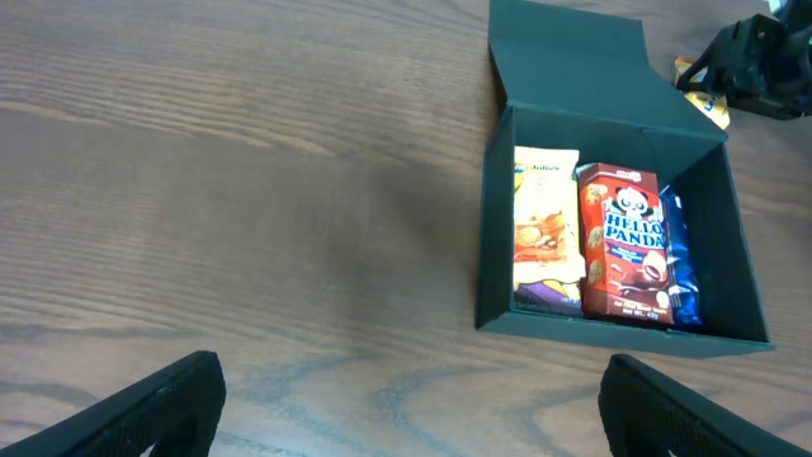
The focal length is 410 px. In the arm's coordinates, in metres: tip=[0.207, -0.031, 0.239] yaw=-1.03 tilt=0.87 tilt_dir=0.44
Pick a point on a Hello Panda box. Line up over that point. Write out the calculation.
Hello Panda box: pixel (622, 208)
Going straight down, the gripper lands at: (370, 398)
Gap right in the image ≈ 0.210 m
Gap up in the image ≈ 0.154 m
Image right, in the arm's axes = (cos(yaw), sin(yaw)) = (cos(-1.03), sin(-1.03)) = (0.515, -0.857)
Image up, in the arm's axes = (-sin(yaw), cos(yaw)) = (0.857, 0.515)
Move = gap right × image right + gap up × image up = 0.210 × (0.515, -0.857) + 0.154 × (0.857, 0.515) = (0.240, -0.101) m
Goal = tip + move = (0.207, -0.031) + (0.240, -0.101) = (0.447, -0.132) m
Length of the move = √(0.240² + (-0.101)²) = 0.260 m
Lined up before moving (within 0.02 m)? 0.260 ≥ 0.02, so no
